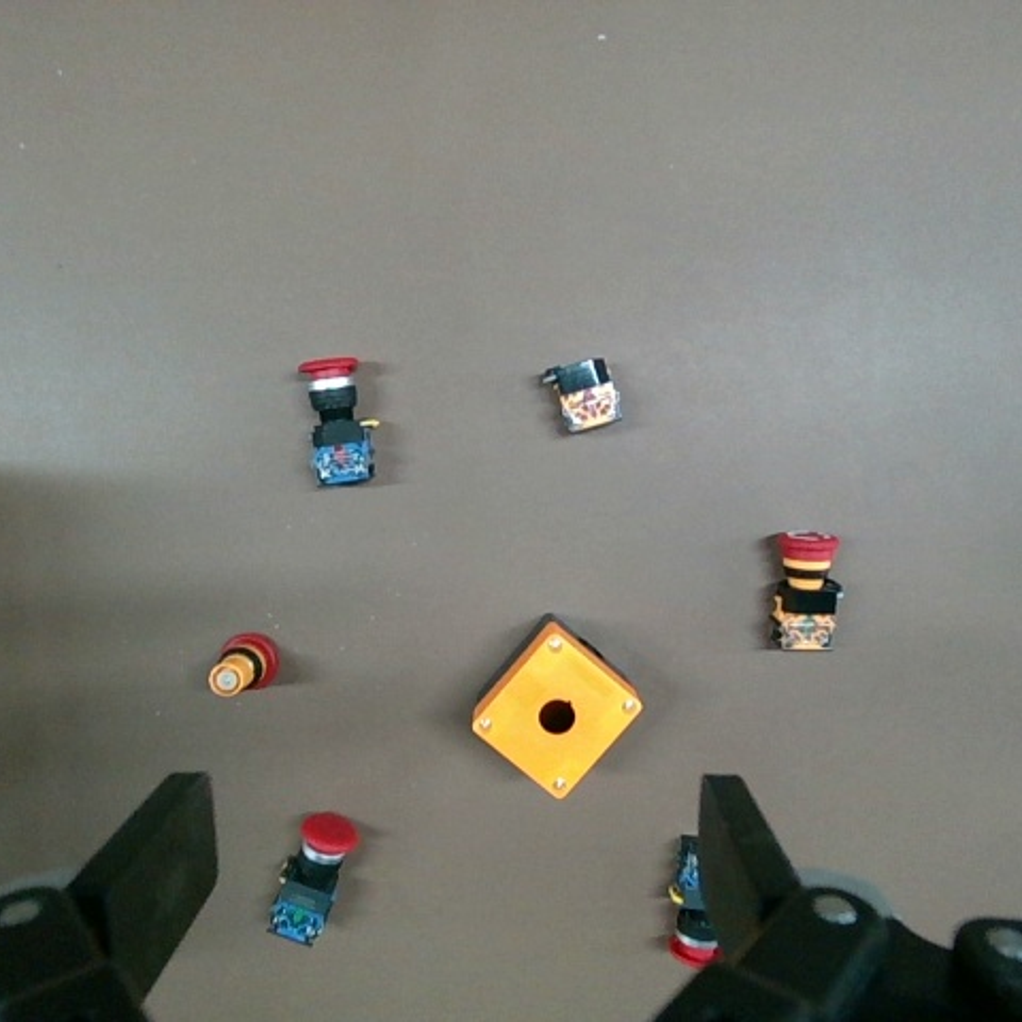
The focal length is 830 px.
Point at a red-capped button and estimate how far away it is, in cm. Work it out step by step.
Pixel: (328, 831)
Edge pixels: (301, 833), (356, 833)
Apparent span = 356 − 301 = 55 px
Physical span ≈ 3.6 cm
Depth = focal length × physical span / apparent span = 830 × 3.6 / 55 = 54.3 cm
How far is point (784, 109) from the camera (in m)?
0.517
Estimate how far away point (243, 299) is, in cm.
52.3
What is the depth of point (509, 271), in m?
0.524
